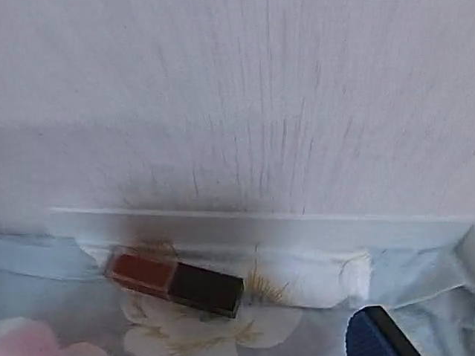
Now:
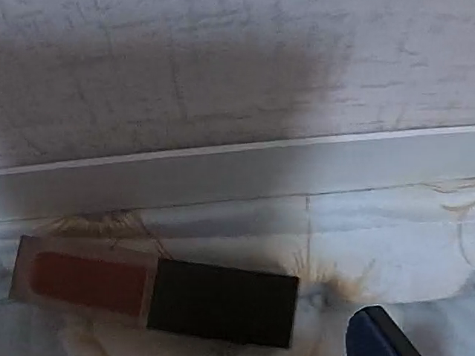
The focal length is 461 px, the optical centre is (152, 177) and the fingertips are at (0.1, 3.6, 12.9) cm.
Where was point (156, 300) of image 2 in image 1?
[173, 285]
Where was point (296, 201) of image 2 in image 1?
[250, 246]
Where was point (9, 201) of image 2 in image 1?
[106, 228]
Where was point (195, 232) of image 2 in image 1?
[198, 255]
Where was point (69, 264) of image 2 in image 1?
[134, 261]
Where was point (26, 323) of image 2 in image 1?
[103, 292]
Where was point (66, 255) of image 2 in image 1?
[134, 256]
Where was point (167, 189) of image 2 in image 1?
[187, 231]
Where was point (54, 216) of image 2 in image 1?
[128, 240]
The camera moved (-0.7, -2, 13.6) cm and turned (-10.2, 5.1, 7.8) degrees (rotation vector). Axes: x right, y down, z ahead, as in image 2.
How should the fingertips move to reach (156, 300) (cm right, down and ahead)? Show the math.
In image 1: (173, 285)
Lens distortion: small
Corrected for the turn = (173, 285) rotated by (10.2, -5.1, -7.8) degrees = (141, 200)
Disparity in y = 200 - 300 = -100 px
Pixels from centre = 200 - 177 = 23 px
Depth = (focal length * move down - pixels from centre * move ahead) / disparity = (461 * (-2) - 23 * 13.6) / (-100) = (-922 - 312.8) / (-100) = -1234.8 / (-100) = 12.3 cm
Right of the camera = (x - centre x) * depth / focal length = (156 - 152) * 12.3 / 461 = 0.1 cm
Down from the camera = (y - centre y) * depth / focal length = (300 - 177) * 12.3 / 461 = 3.3 cm
From the fingertips = (right, down, depth) - fingertips = (0.1, 3.3, 12.3) - (0.1, 3.6, 12.9) = (0.0, -0.3, -0.6) cm
If I closed now, would that point be between the fingertips? yes
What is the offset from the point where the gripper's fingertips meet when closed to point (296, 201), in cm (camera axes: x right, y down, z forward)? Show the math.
In image 1: (250, 246)
Lens distortion: small
Corrected for the turn = (250, 246) rotated by (10.2, -5.1, -7.8) degrees = (210, 152)
Disparity in x = 210 - 296 = -86 px
Pixels from centre = 210 - 152 = 58 px
Depth = (focal length * move right - pixels from centre * move ahead) / disparity = (461 * (-0.7) - 58 * 13.6) / (-86) = (-322.7 - 788.8) / (-86) = -1111.5 / (-86) = 12.9 cm
Right of the camera ~ 4.2 cm
Down from the camera ~ 0.7 cm
From the fingertips = (right, down, depth) - fingertips = (4.2, 0.7, 12.9) - (0.1, 3.6, 12.9) = (4.1, -2.9, 0.0) cm
If I closed now, would that point be between the fingertips? no
